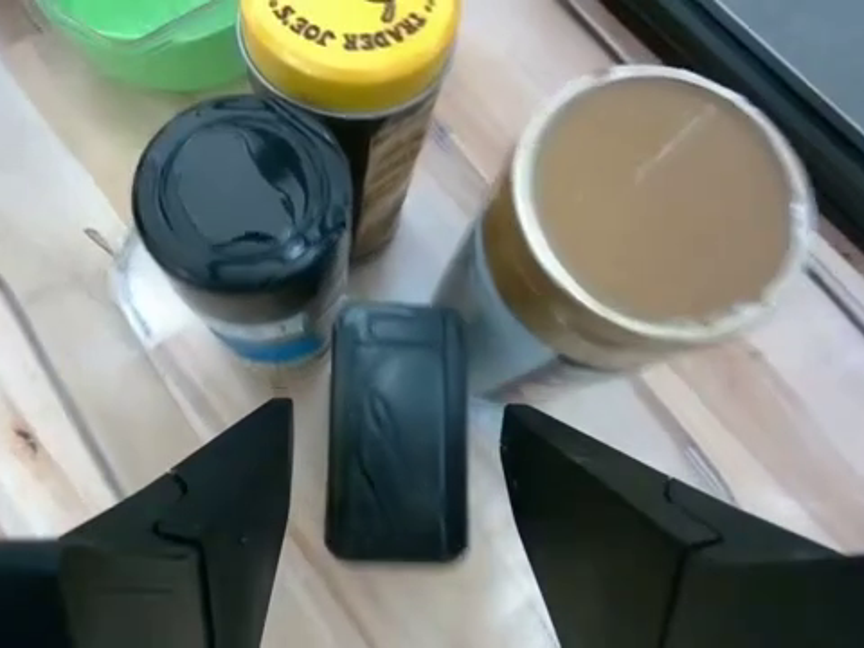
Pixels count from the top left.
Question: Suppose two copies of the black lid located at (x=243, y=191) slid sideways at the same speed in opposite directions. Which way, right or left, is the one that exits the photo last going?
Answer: Right.

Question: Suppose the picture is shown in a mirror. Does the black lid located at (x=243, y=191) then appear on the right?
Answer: Yes.

